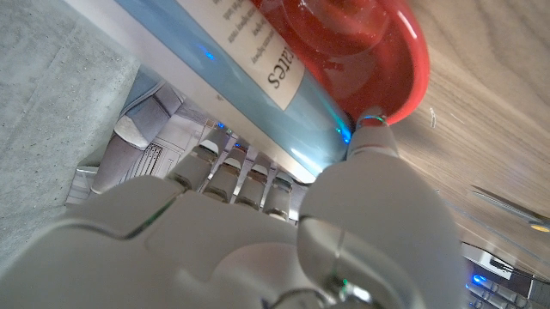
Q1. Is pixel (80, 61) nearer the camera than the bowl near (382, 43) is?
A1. No.

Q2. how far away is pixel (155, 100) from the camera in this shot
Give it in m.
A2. 0.579 m.

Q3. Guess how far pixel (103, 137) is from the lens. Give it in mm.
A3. 618 mm.

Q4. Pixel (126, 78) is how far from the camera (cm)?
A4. 59.2 cm.

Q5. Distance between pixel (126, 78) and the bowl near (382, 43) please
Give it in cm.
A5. 72.0 cm.

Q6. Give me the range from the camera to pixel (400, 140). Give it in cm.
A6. 28.6 cm.

